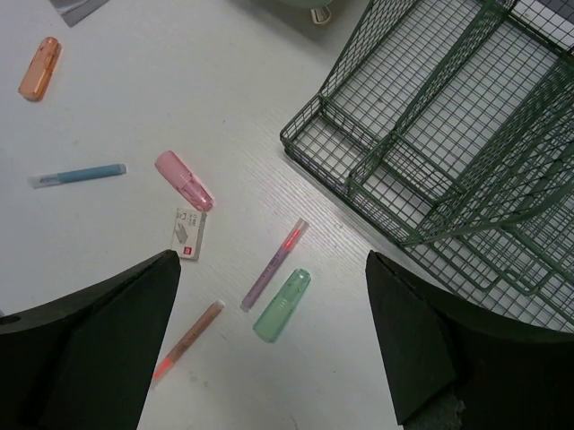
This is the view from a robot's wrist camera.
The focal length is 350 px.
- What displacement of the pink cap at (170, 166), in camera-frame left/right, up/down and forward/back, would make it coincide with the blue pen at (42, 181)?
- Left: 16 centimetres, then down: 2 centimetres, then forward: 2 centimetres
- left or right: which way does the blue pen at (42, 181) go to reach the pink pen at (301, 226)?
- Right
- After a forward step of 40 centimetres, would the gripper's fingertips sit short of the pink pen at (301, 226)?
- Nope
